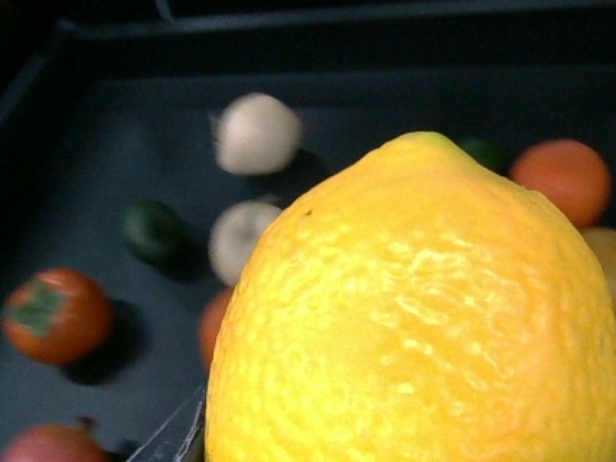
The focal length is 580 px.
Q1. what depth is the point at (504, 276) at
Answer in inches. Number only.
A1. 3

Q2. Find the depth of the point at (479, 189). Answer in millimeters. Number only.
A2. 78

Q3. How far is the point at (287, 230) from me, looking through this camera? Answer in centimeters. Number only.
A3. 8

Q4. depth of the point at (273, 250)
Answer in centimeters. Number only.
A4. 8

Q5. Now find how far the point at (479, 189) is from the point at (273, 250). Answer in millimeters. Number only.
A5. 30

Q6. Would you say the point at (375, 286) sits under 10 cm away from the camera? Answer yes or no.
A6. yes

